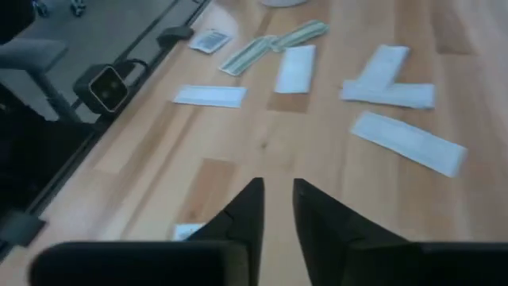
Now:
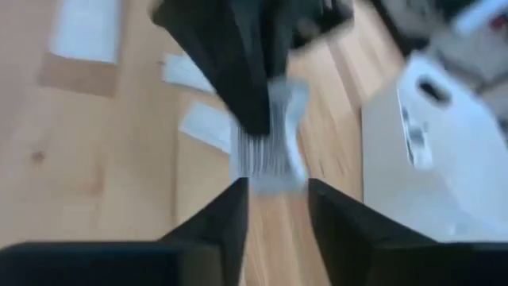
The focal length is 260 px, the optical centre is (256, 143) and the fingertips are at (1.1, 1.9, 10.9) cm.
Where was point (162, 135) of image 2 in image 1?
[337, 135]
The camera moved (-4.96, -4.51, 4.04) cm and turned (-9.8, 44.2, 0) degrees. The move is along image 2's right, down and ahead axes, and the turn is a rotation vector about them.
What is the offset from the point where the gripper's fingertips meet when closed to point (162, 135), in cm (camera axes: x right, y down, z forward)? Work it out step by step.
Match in image 1: (337, 135)
Lens distortion: small
Without the rotation = (337, 135) rotated by (9.8, -44.2, 0) degrees = (123, 85)
Shift in y = 85 - 135 = -50 px
Pixels from centre = 85 - 143 = -58 px
Depth = (focal length * move down - pixels from centre * move ahead) / shift = (260 * (-4.51) - (-58) * 4.04) / (-50) = (-1172.6 - (-234.32)) / (-50) = -938.28 / (-50) = 18.8 cm
Right of the camera = (x - centre x) * depth / focal length = (162 - 256) * 18.8 / 260 = -6.8 cm
Down from the camera = (y - centre y) * depth / focal length = (135 - 143) * 18.8 / 260 = -0.6 cm
Offset = (right, down, depth) - fingertips = (-6.8, -0.6, 18.8) - (1.1, 1.9, 10.9) = (-7.9, -2.5, 7.9) cm
Between the fingers? no
